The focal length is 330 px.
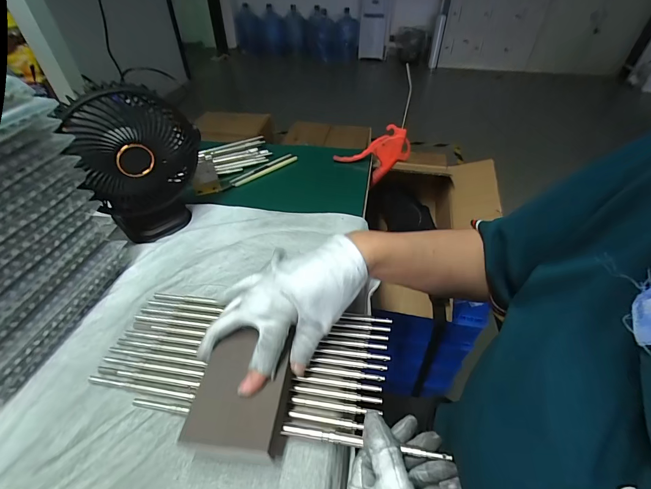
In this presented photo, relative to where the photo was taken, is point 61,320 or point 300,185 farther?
point 300,185

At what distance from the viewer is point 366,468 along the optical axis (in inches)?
9.37

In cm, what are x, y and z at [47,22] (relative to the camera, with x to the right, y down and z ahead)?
(-37.0, -29.6, 43.7)

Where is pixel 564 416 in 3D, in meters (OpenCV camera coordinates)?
(0.129, 0.093, 0.177)

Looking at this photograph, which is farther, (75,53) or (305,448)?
(75,53)

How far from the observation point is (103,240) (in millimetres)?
380

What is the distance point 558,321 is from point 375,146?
40.2 cm

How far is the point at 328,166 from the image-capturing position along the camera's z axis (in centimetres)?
58.4

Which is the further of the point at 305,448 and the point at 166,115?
the point at 166,115

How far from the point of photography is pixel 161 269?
1.336 ft

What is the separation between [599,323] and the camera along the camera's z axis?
0.583 ft

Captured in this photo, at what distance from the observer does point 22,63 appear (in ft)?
1.768

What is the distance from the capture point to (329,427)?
0.264 m

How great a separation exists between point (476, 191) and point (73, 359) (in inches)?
27.64

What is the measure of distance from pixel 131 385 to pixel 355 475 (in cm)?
21.3

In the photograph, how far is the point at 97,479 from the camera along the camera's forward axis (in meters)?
0.249

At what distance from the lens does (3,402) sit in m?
0.295

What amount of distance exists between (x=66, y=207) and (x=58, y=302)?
0.308ft

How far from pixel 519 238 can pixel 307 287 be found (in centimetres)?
19.3

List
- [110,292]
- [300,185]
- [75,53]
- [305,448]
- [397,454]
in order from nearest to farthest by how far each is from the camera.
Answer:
[397,454], [305,448], [110,292], [300,185], [75,53]

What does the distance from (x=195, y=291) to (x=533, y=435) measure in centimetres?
33.7

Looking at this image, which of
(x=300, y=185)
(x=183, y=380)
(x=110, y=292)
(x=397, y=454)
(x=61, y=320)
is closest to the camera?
(x=397, y=454)

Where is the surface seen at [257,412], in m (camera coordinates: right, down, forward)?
(-0.051, 0.127, 0.248)
